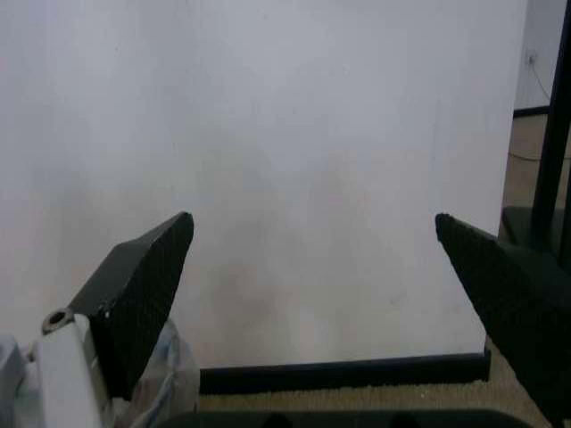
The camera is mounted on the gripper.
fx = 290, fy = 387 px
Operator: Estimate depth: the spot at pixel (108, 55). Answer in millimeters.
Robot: Approx. 480 millimeters.
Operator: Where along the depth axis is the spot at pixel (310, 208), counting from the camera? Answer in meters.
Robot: Approx. 0.527 meters.
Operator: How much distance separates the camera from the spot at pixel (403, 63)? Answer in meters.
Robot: Approx. 0.452 meters.
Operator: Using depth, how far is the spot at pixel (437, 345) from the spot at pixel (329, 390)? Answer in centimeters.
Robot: Approx. 23.4 centimeters.
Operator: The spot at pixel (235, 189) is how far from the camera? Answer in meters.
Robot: Approx. 0.527 meters.
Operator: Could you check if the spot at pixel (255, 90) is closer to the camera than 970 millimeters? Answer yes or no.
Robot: Yes.
